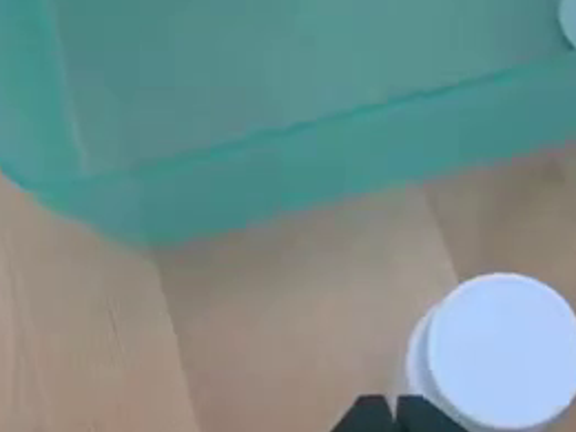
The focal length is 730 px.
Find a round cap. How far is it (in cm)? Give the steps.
Position in the image: (506, 353)
Endpoints: (501, 428), (512, 275)
Size in the image = sqrt((512 - 501)^2 + (428 - 275)^2) = 153 px
Physical size ≈ 3.4 cm
Depth = focal length * physical size / size in the image = 730 * 3.4 / 153 = 16.2 cm
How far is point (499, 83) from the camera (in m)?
0.178
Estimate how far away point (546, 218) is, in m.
0.238
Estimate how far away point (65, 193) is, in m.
0.173
